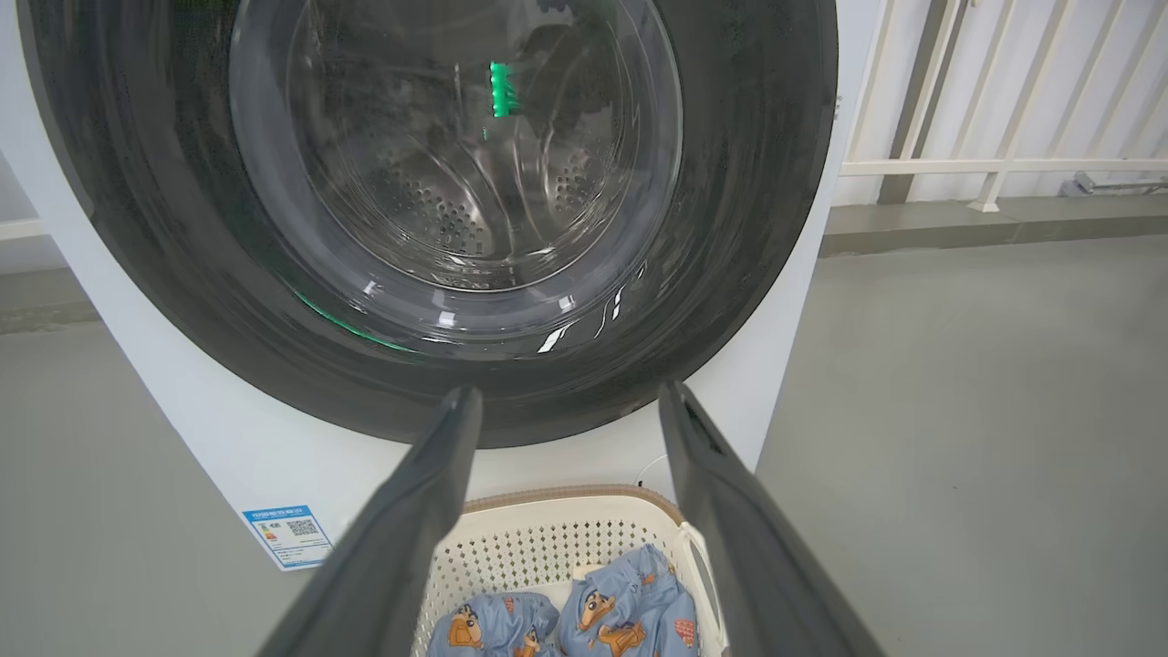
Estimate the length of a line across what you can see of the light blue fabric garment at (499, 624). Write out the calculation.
Physical size ≈ 11.5 cm
Edges: (436, 624), (555, 624)
Apparent size = 555 - 436 = 119 px
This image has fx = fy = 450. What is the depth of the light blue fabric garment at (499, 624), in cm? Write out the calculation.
Depth = focal length * physical size / apparent size = 450 * 11.5 / 119 = 43.5 cm
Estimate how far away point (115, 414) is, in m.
0.76
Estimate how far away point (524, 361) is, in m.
0.37
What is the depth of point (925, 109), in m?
1.24
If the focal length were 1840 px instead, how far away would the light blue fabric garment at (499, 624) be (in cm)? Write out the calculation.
Depth = focal length * physical size / apparent size = 1840 * 11.5 / 119 = 177.8 cm
